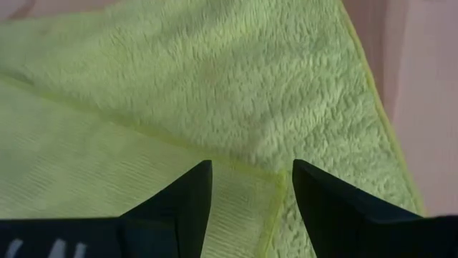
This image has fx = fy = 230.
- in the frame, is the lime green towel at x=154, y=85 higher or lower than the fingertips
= higher
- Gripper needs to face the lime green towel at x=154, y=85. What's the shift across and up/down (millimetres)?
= 62 left; 30 up
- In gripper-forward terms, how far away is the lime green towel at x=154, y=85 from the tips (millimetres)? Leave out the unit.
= 57
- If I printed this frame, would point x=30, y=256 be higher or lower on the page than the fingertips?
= lower
